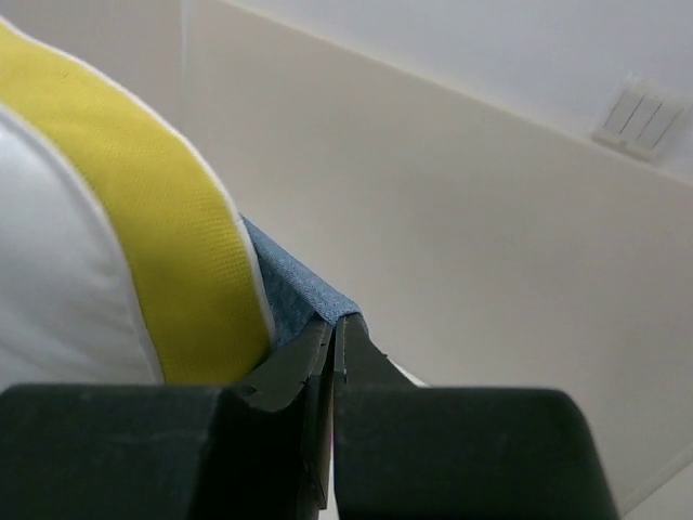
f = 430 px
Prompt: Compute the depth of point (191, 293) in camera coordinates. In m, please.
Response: 0.130

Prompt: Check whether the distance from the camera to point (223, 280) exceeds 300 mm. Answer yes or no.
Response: no

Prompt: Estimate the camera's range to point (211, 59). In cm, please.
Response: 86.8

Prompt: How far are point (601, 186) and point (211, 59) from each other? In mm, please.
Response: 763

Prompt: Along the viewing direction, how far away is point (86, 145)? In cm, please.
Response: 12.2

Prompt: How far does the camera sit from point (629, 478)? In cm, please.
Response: 70.1

